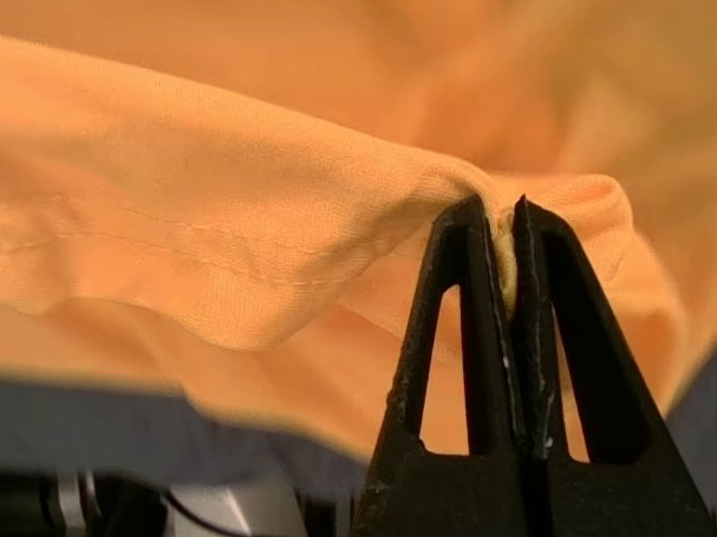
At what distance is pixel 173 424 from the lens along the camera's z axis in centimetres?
19.9

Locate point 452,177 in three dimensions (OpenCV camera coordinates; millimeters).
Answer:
(15, -15, 121)

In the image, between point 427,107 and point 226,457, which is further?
point 226,457

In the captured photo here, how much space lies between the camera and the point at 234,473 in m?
0.21

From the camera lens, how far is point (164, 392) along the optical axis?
194 millimetres

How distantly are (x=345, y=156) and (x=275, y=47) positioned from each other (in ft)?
0.12

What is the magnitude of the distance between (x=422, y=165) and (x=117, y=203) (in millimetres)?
57

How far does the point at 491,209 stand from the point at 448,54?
44mm

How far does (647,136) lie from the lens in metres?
0.15

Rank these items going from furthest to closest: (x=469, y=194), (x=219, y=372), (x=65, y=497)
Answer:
(x=65, y=497) → (x=219, y=372) → (x=469, y=194)

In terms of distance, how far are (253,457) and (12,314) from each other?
69 millimetres

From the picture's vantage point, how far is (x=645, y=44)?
14.7 cm

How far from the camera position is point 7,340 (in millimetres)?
182

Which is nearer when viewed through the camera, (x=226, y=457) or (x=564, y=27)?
(x=564, y=27)

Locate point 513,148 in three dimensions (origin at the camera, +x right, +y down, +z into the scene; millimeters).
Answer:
(33, -25, 158)

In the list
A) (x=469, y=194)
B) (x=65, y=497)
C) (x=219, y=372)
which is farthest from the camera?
(x=65, y=497)

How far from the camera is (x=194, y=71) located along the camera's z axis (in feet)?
0.50

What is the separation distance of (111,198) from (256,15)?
0.04 meters

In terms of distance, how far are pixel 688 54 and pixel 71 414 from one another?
16.6 cm

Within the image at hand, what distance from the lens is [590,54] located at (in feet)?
0.49

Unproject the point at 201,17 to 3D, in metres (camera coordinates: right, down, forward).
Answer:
(-0.029, -0.048, 0.146)

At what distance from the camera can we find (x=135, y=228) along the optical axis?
0.469 feet

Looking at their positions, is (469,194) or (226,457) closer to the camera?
(469,194)
